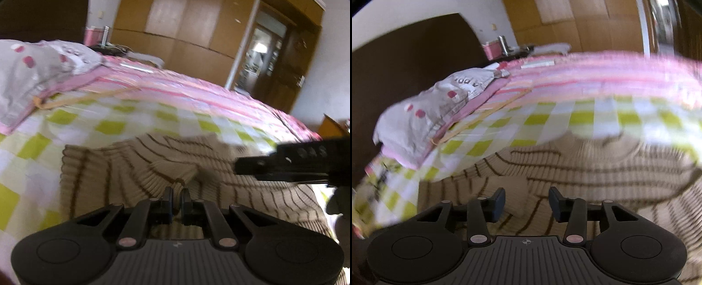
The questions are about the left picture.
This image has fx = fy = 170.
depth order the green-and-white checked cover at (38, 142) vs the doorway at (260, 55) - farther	doorway
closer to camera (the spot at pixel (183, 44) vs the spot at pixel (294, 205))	spot at pixel (294, 205)
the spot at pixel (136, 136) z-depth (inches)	11.9
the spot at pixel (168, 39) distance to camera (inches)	73.8
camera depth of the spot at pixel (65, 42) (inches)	20.4
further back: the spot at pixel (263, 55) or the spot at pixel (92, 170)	spot at pixel (263, 55)
